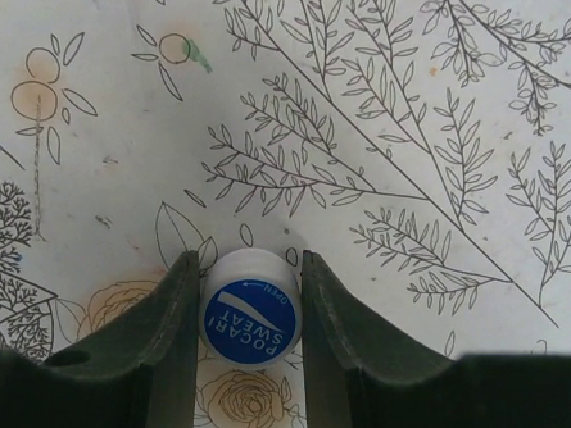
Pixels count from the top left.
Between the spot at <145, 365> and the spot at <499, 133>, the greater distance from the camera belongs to the spot at <499, 133>.
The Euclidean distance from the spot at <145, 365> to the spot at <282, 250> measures 8.7 cm.
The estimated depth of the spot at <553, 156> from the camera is 15.2 cm.
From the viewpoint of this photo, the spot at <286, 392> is 16.9 cm away.
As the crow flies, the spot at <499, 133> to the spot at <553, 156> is 1.9 cm.
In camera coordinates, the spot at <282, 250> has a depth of 15.4 cm.
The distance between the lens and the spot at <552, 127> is 14.9 cm.
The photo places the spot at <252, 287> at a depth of 13.5 cm.
